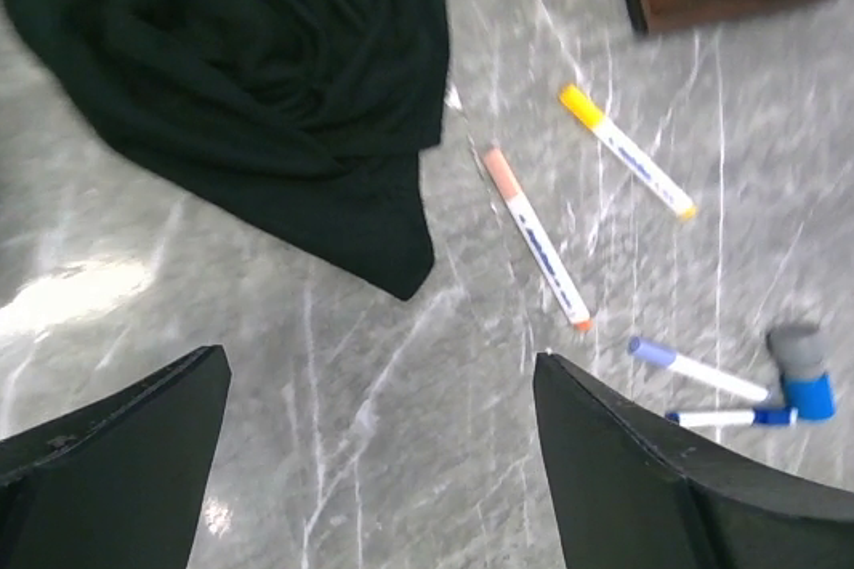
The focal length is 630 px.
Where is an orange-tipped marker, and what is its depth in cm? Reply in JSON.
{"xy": [561, 286], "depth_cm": 37.9}
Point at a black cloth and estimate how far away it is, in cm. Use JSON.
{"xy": [252, 48], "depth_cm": 28.6}
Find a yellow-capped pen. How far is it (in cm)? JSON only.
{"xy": [579, 104], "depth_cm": 38.8}
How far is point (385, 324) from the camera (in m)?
0.345
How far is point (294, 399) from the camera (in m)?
0.326
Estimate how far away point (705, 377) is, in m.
0.420
